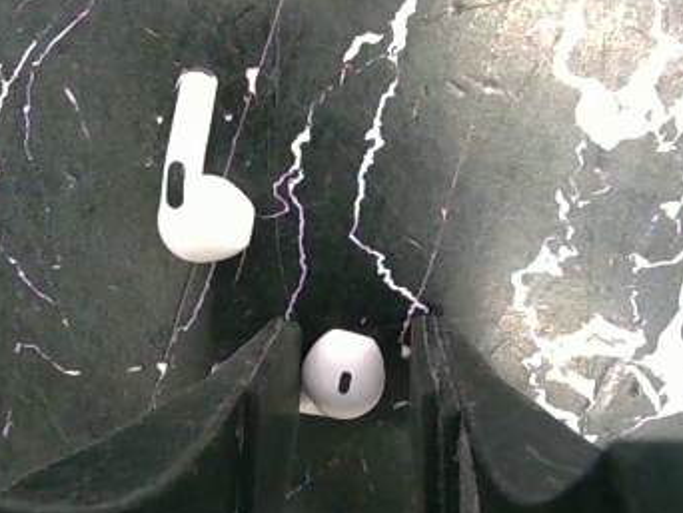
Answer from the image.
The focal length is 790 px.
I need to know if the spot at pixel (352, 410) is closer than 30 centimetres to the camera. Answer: Yes.
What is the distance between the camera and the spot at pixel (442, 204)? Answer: 14.5 centimetres.
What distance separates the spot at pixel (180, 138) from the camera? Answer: 13.4 centimetres.
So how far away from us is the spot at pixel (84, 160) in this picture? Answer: 14.6 centimetres.
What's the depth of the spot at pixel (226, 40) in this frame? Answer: 13.8 centimetres.
